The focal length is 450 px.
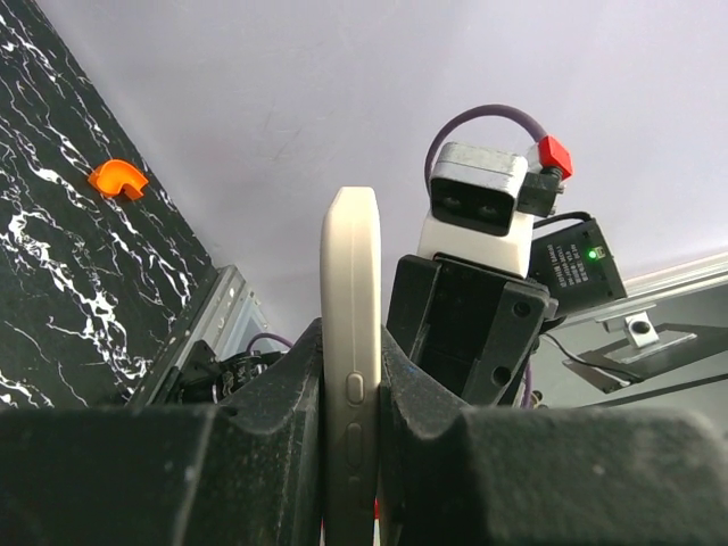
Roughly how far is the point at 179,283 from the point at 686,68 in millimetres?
742

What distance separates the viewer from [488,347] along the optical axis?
0.699ft

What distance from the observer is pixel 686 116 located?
606 millimetres

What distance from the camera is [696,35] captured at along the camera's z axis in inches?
21.59

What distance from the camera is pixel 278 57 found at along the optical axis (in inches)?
23.44

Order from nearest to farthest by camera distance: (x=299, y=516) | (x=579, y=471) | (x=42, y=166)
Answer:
1. (x=579, y=471)
2. (x=299, y=516)
3. (x=42, y=166)

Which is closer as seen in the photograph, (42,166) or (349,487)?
(349,487)

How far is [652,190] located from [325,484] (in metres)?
0.760

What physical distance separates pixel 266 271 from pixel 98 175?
12.97 inches

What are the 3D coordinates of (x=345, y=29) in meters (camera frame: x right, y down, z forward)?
(-0.014, -0.319, 0.570)

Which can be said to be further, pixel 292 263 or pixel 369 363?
pixel 292 263

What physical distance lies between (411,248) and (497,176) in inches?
21.71

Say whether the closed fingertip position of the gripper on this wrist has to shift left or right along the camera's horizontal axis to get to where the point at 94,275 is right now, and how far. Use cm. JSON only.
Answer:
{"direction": "left", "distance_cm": 29.4}

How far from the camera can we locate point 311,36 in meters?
0.580

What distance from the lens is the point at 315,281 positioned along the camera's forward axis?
0.814m

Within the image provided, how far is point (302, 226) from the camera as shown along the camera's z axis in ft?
2.442

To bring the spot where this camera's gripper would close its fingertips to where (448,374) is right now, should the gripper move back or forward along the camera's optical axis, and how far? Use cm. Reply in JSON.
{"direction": "forward", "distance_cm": 8.7}

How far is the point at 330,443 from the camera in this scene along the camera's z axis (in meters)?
0.095

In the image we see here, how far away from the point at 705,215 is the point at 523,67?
397 mm

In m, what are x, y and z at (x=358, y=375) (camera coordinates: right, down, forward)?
(0.001, 0.021, 0.094)

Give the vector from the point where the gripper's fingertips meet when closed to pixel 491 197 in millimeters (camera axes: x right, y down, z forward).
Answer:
(65, -55, 58)

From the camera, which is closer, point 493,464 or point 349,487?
point 493,464

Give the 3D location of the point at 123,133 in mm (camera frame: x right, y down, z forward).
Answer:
(-331, -204, 630)

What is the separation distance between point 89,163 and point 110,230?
0.088 metres

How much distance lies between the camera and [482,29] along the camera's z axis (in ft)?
1.817

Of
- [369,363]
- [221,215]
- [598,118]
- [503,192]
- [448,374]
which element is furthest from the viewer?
[221,215]

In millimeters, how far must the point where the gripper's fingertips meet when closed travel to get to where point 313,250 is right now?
630
